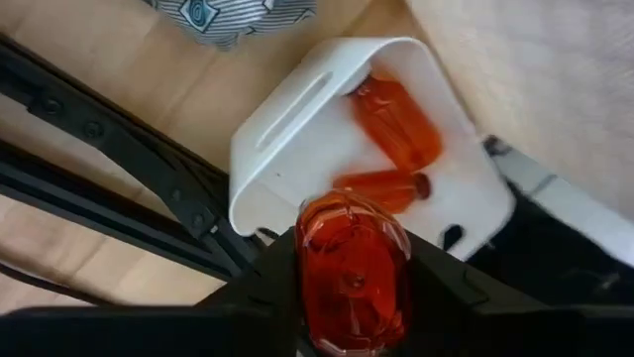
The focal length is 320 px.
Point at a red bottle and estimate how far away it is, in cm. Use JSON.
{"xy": [394, 123], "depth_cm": 24.4}
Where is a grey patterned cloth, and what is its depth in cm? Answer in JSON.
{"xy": [216, 20], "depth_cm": 13.8}
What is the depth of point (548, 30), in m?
0.14
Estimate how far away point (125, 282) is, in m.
0.26
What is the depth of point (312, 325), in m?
0.08
